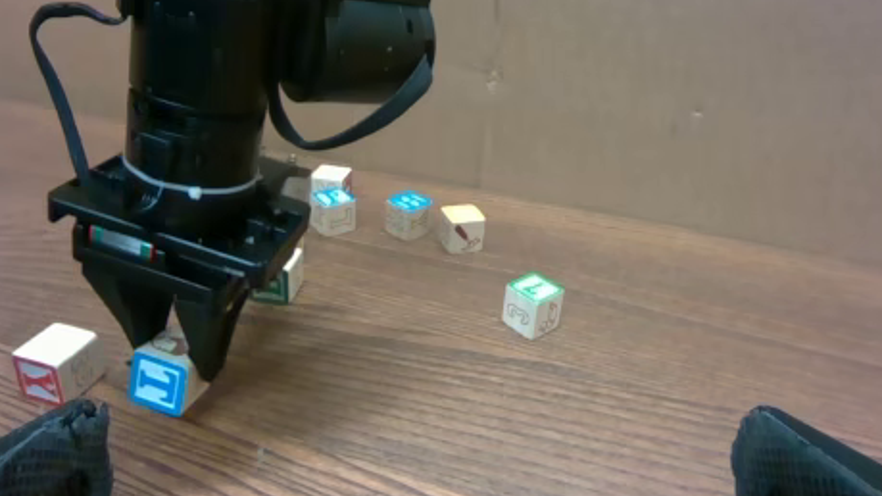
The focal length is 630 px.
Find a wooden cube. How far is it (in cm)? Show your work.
Position in the image: (410, 206)
Opposite edges: (405, 239), (410, 191)
Size in pixels = sqrt((410 - 405)^2 + (239 - 191)^2) = 48 px
Physical size: about 4.2 cm
Depth = focal length * physical size / size in pixels = 630 * 4.2 / 48 = 55.1 cm
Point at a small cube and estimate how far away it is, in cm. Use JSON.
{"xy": [60, 362], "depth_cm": 33.1}
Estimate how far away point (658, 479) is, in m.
0.324
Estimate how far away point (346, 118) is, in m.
0.679
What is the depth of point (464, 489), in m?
0.311
